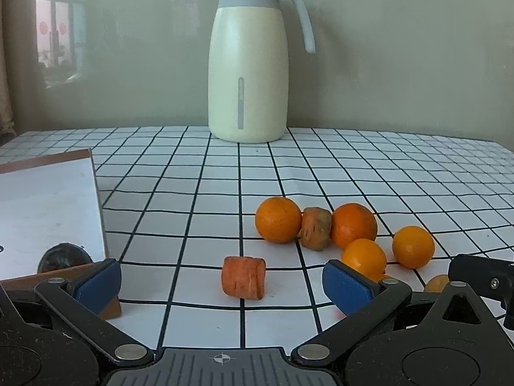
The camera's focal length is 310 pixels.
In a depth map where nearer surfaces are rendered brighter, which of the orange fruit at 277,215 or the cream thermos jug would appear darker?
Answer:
the cream thermos jug
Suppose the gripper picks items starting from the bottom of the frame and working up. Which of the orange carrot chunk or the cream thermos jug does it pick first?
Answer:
the orange carrot chunk
